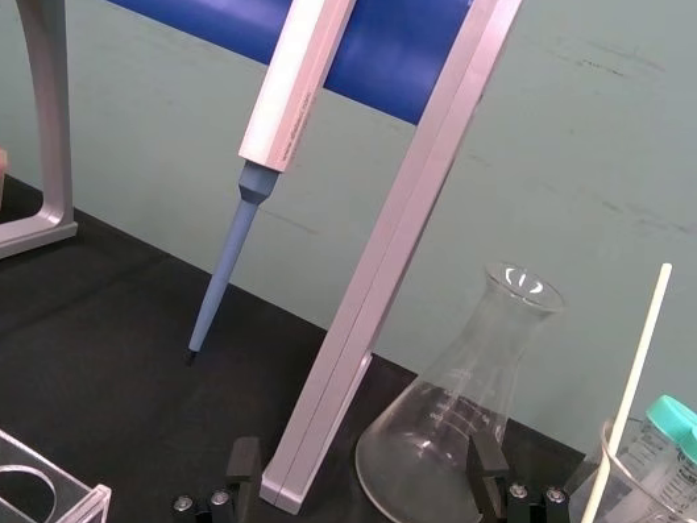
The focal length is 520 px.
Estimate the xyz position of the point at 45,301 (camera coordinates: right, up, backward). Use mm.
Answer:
(-214, -28, -358)

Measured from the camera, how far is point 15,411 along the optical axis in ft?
0.90

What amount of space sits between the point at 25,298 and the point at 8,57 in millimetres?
614

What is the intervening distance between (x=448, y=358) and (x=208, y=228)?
1.822ft

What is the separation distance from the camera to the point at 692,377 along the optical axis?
25.46 inches

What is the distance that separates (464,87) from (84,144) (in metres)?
0.71

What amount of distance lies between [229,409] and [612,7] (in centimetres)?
55.3

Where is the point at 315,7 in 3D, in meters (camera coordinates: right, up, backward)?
(-0.014, 0.108, -0.221)

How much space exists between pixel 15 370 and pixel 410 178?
0.830 feet

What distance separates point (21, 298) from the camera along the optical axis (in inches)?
13.86

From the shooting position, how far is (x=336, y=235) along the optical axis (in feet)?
2.30

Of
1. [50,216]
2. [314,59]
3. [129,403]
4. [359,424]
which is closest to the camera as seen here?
[314,59]

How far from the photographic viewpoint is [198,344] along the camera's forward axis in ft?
0.84

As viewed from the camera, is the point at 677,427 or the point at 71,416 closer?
the point at 677,427

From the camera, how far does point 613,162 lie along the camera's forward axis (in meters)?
0.60

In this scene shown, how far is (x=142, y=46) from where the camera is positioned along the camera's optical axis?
0.70 meters

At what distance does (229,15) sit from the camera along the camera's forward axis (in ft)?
0.86

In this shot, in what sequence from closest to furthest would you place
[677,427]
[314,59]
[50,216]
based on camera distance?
1. [314,59]
2. [677,427]
3. [50,216]

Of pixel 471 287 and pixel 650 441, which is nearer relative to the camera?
pixel 650 441

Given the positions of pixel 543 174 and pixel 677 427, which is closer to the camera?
pixel 677 427

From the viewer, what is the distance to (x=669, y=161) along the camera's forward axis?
582 mm

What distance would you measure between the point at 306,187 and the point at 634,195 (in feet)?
1.30

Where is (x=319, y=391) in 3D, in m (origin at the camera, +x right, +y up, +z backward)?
(-0.015, -0.068, -0.268)
